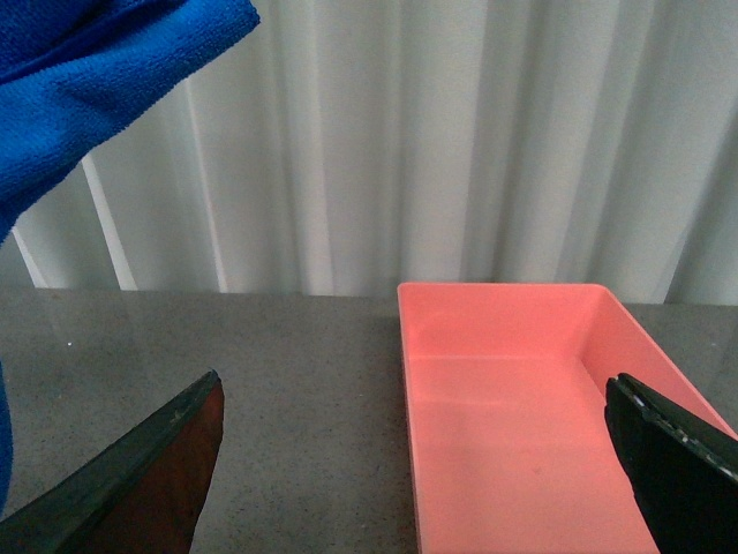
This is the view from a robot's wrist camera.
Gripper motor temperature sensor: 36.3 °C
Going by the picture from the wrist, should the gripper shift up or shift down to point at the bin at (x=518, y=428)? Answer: The gripper should go down.
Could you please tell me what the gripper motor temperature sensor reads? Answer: The gripper motor temperature sensor reads 36.3 °C.
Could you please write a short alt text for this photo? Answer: A robot gripper's view of a dark grey surface with an empty coral-pink bin, a blue cloth at the upper left and a pale curtain behind.
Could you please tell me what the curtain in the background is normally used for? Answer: Covering windows or dividing spaces
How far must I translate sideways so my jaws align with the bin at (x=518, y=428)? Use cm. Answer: From here, 14.6 centimeters to the right.
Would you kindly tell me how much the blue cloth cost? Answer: I'm sorry, but I can't tell the cloth's price from this photo.
